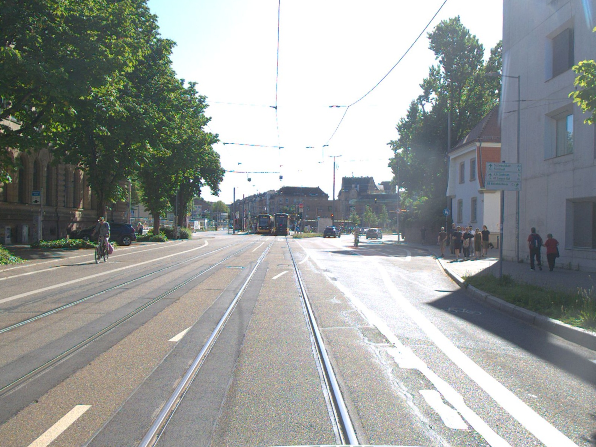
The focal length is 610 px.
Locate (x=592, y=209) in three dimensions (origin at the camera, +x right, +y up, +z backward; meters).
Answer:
(11.18, 0.52, -22.60)

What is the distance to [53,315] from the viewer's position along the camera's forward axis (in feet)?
34.1

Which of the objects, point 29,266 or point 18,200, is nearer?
point 29,266

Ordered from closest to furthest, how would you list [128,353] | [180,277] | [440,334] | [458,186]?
[128,353]
[440,334]
[180,277]
[458,186]

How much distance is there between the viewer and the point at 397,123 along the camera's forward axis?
70.3 meters

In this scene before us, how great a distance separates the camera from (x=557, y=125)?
84.5 ft

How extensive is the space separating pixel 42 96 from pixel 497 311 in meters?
16.9

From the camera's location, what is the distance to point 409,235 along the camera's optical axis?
6907cm

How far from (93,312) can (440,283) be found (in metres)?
11.2

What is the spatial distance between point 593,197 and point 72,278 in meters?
18.2

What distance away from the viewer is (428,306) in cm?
1226

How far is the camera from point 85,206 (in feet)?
172

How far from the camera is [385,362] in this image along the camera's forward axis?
693cm

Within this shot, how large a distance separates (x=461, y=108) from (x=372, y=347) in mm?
63424

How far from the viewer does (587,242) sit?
2290cm

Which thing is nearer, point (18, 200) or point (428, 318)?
point (428, 318)

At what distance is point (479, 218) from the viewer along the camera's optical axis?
155 ft

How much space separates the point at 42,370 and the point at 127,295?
21.7 ft

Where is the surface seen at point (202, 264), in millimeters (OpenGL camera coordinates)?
(-3651, -1510, -23438)

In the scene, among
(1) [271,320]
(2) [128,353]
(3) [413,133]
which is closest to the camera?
(2) [128,353]

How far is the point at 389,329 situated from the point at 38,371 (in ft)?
15.6

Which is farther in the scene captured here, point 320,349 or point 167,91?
point 167,91

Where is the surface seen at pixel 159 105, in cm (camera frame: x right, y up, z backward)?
(-799, 650, -3535)
